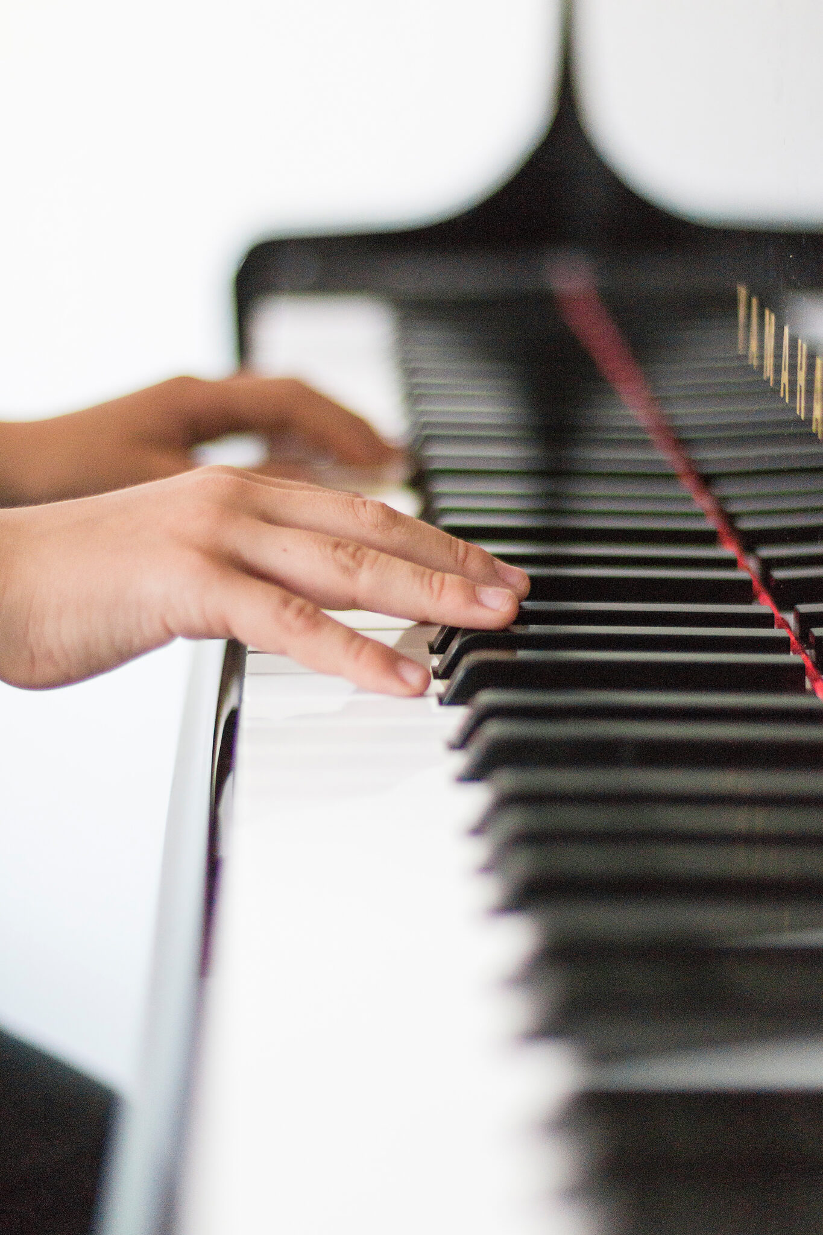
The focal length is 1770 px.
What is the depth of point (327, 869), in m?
0.407
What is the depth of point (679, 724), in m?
0.442
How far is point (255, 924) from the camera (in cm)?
39.1
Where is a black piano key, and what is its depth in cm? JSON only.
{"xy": [623, 672], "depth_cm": 46.8}
